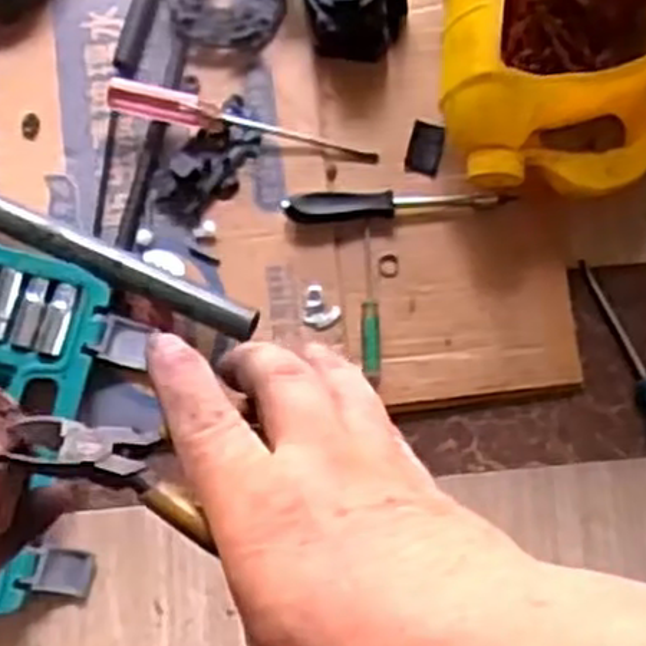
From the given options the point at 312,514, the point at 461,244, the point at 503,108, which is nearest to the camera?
the point at 312,514

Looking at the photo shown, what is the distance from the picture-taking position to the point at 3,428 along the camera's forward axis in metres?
0.288

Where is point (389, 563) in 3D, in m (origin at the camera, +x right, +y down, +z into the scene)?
(0.017, 0.062, 0.245)

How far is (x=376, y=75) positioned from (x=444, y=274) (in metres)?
0.168

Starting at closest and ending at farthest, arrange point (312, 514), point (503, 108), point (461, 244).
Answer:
point (312, 514), point (503, 108), point (461, 244)

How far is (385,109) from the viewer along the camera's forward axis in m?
0.768

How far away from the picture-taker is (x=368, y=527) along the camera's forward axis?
0.831 feet

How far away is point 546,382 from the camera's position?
72.0cm

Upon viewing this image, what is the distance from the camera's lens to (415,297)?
738mm

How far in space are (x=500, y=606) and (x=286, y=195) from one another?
20.99 inches

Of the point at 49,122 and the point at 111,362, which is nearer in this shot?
the point at 111,362

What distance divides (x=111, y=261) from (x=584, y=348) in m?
0.359

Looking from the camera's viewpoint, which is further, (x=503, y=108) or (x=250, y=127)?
(x=250, y=127)

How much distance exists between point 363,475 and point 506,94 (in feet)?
1.503

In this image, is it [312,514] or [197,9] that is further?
[197,9]

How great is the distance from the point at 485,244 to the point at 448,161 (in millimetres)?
70

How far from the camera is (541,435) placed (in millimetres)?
723

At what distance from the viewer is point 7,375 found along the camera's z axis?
71.0cm

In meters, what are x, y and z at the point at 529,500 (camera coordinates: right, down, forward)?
(0.155, 0.133, 0.716)

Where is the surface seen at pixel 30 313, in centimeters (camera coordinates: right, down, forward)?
(-20.7, -0.5, 71.8)

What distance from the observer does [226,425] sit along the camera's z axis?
288mm

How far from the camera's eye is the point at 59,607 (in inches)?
27.55

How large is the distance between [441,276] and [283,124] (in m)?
0.170
